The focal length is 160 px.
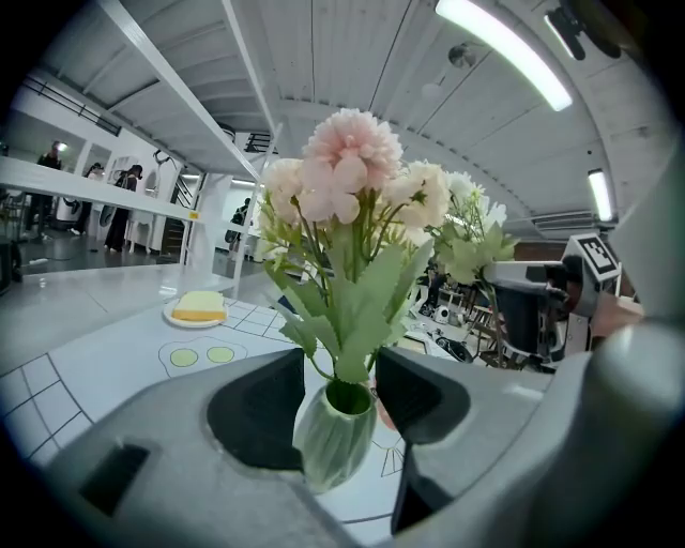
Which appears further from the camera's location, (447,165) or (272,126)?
(447,165)

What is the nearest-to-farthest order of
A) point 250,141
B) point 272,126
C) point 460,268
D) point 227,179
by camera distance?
point 460,268
point 272,126
point 227,179
point 250,141

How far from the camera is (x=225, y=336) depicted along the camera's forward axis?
271 mm

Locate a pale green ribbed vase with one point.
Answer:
(333, 437)

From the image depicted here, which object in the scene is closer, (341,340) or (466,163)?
(341,340)

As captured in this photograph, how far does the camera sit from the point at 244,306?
43.0cm

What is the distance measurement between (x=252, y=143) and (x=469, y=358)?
645.8cm

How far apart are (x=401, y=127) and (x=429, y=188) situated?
2379 millimetres

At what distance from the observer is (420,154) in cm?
212.4

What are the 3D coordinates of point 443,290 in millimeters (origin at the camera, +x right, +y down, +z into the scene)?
(3212, 633, 4588)

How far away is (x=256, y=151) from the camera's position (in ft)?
11.126

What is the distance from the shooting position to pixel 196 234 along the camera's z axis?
1.151 metres

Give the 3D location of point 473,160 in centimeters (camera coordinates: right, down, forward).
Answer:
(200.3, -168.5, 175.5)

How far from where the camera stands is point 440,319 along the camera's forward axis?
11.555 feet

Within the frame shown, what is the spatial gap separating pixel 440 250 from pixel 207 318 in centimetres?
46.5

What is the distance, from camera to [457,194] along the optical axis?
0.665 feet

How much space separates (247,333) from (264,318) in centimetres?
9.0

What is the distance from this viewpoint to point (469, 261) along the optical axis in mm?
180
